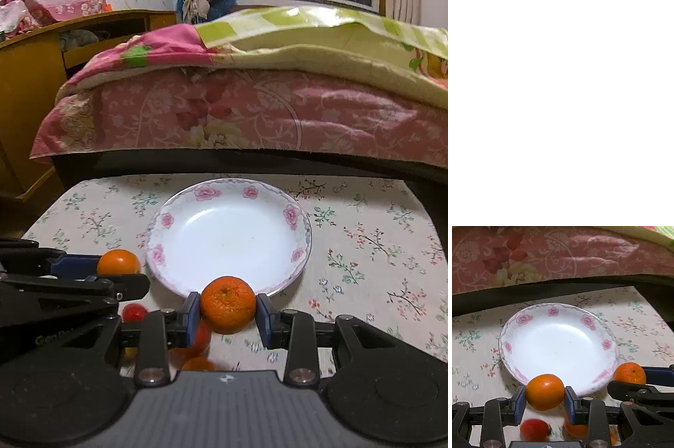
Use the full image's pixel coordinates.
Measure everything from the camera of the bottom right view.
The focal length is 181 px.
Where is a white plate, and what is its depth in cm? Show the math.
Location: (559, 350)
Endpoints: (499, 335), (618, 359)
Apparent size = √((618 - 499)² + (359 - 335)²) = 121 px
Real size ≈ 18.0 cm
Depth = focal length × real size / apparent size = 181 × 18.0 / 121 = 26.9 cm
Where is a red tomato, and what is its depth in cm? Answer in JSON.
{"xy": [534, 429], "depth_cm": 18.9}
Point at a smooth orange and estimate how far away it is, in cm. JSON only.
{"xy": [545, 391], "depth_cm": 13.5}
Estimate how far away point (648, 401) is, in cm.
10.9
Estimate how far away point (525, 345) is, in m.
0.288
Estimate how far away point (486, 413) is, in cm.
8.5
